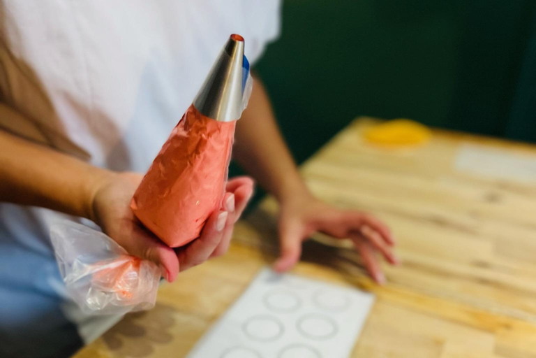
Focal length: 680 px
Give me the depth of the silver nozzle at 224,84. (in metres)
0.475 metres.

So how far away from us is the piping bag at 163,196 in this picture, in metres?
Maybe 0.512 metres.

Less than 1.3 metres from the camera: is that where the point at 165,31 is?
Yes

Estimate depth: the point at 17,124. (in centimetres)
About 67.4 centimetres from the camera.

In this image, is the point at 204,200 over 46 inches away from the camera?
No

